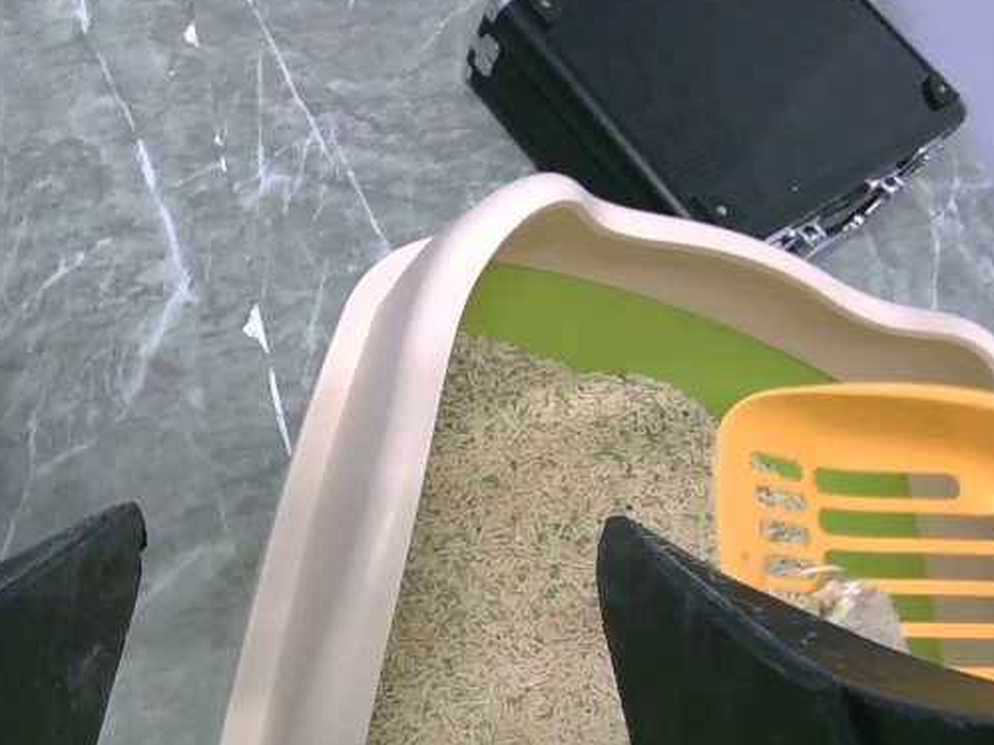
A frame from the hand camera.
Which answer, left or right, is the mistaken side of the gripper where the yellow scoop @ [901, 483] sits in the camera view?
a. left
b. right
Answer:
a
If one sentence says the yellow scoop @ [901, 483] is not left of centre and another says the yellow scoop @ [901, 483] is not right of centre, which sentence is correct, the first or the second?
a. the first
b. the second
Answer:
a
